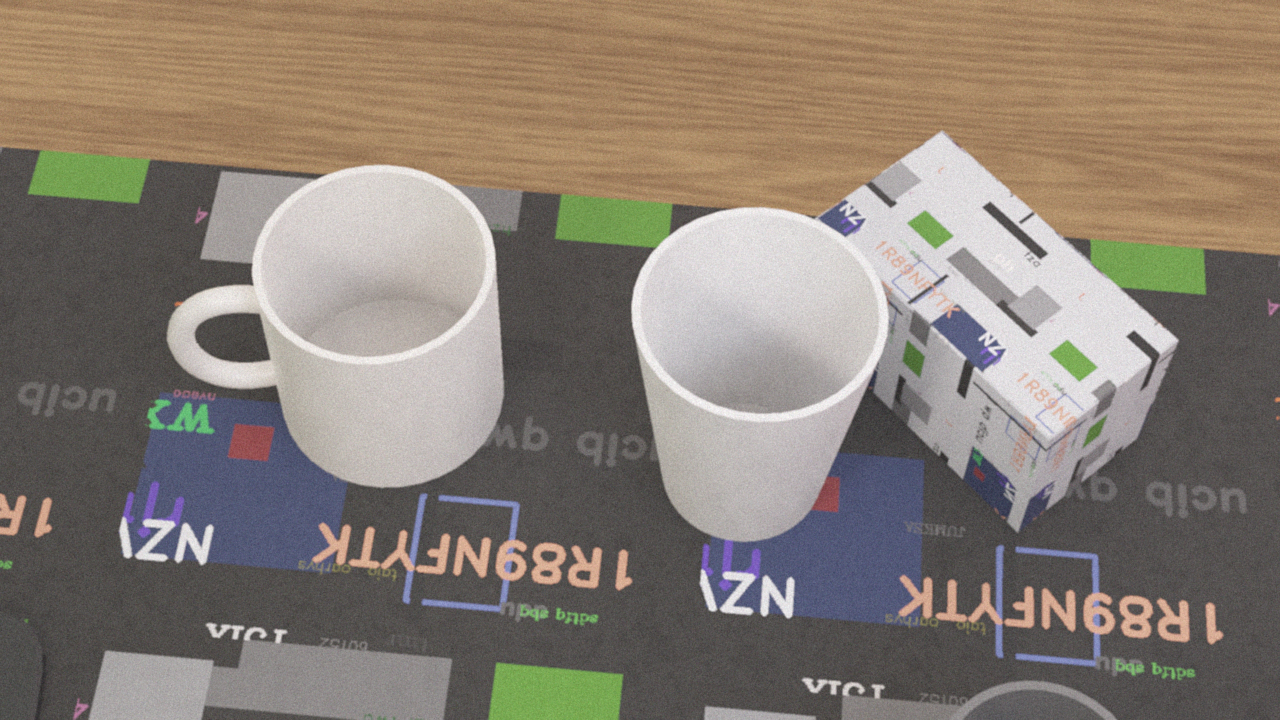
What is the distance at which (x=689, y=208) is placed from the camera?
36.84 inches

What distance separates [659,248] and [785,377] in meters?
0.10

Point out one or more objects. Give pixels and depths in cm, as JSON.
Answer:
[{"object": "mug", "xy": [369, 298], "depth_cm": 90.0}]

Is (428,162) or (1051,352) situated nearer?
(1051,352)

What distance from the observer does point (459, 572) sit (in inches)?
33.18

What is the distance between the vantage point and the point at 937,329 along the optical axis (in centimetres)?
81.9

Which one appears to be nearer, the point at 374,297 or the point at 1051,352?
the point at 1051,352

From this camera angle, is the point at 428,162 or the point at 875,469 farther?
the point at 428,162

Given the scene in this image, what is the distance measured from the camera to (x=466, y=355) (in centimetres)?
81.1

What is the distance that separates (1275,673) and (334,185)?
396 millimetres

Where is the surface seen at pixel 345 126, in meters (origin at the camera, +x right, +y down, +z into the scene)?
(-0.275, -0.218, 2.071)

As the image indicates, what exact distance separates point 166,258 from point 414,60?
1.22 m

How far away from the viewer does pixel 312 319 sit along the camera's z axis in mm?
887

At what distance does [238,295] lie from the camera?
0.81 meters

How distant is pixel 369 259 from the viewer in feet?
2.88

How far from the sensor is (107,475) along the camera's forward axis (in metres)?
0.86

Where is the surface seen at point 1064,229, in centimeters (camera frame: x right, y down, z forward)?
(38.7, -11.9, 202.2)

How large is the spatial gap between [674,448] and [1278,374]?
0.868 feet
